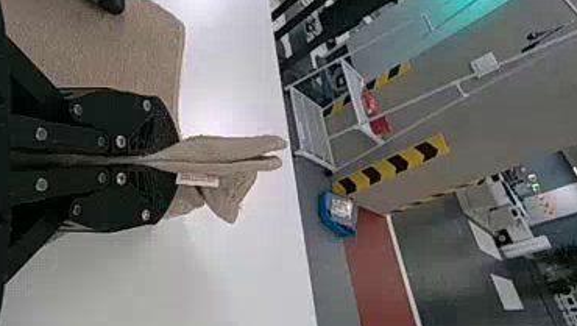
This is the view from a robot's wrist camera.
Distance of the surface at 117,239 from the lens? Estimated at 27.2 centimetres.
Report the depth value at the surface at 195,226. 33.5 centimetres, roughly.
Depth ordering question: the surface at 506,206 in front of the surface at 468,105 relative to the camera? no
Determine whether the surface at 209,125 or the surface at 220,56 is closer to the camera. The surface at 209,125, I think.
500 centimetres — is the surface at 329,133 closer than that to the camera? yes
